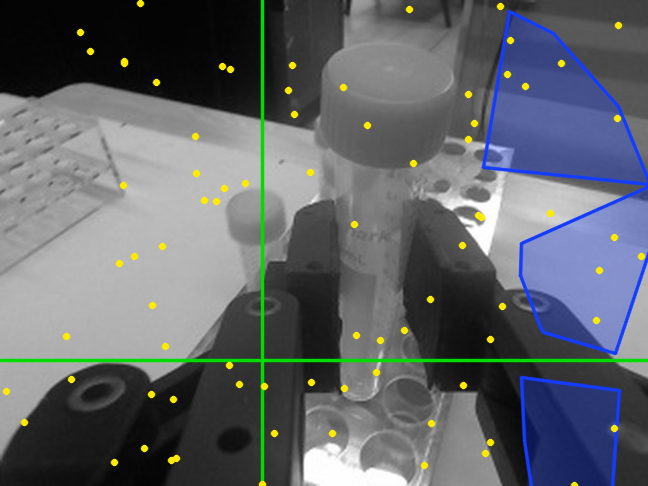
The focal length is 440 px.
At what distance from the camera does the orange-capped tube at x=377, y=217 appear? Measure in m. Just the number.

0.08

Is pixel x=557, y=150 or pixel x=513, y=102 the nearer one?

pixel x=557, y=150

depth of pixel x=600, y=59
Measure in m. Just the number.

1.20

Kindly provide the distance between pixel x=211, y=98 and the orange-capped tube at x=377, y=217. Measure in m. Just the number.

1.57

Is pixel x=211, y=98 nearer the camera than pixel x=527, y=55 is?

nope

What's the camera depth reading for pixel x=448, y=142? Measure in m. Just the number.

0.30

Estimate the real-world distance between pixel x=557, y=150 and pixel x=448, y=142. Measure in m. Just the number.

1.74

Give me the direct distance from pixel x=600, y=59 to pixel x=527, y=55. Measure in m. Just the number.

0.19

